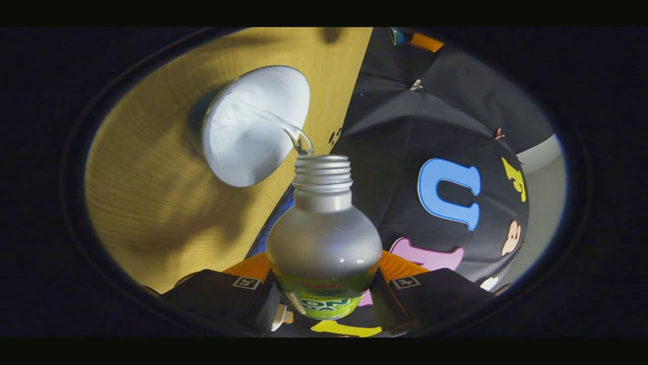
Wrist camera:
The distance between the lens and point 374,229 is 3.6 in.
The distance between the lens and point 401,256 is 15.4 in.
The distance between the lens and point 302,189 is 3.3 in.
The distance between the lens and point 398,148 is 20.3 in.
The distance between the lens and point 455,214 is 15.9 in.
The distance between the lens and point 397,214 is 17.4 in.
